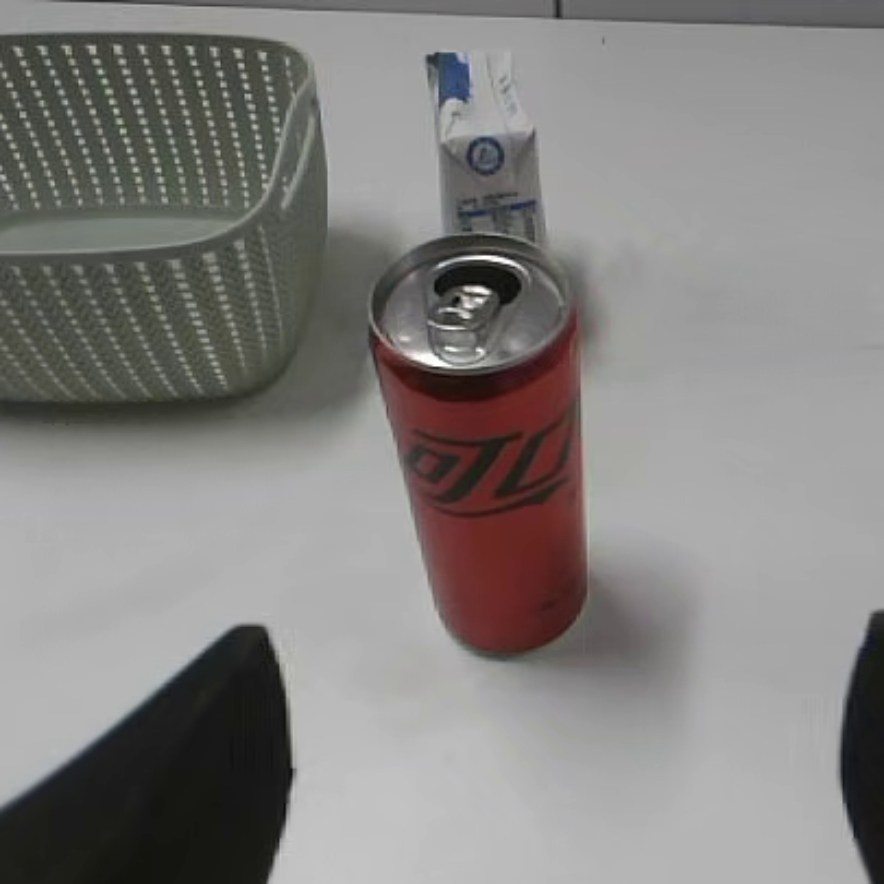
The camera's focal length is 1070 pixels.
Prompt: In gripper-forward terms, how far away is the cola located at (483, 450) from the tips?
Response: 6.2 in

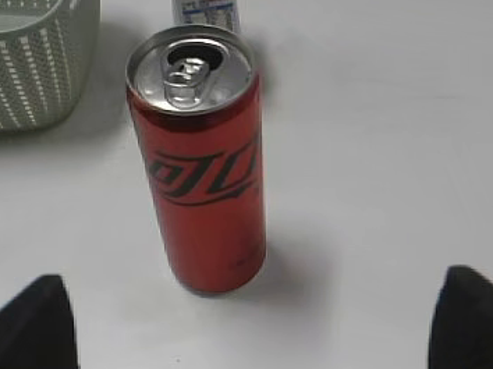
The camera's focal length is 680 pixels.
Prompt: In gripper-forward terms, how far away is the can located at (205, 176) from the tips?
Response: 6.3 in

